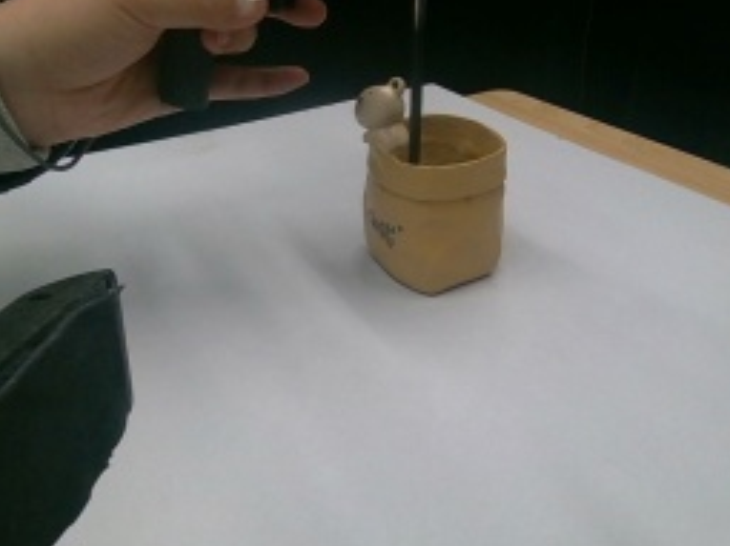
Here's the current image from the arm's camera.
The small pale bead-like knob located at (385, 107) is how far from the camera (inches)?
12.7 inches
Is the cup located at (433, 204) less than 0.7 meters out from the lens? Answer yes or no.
yes
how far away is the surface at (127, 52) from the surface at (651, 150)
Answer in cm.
45.5 centimeters
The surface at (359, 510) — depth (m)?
0.230 meters
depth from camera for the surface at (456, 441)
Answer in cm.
25.5 centimeters
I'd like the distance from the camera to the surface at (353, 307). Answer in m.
0.336 meters
